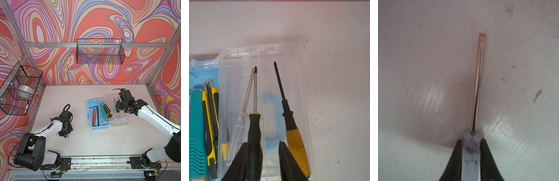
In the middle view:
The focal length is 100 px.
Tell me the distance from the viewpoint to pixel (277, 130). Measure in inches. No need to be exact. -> 10 inches
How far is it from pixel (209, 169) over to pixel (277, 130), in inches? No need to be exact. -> 6 inches
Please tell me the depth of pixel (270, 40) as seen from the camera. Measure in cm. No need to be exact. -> 32 centimeters
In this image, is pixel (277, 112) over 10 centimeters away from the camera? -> yes
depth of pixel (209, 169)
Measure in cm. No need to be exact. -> 15 centimeters
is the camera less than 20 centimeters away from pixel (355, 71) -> no
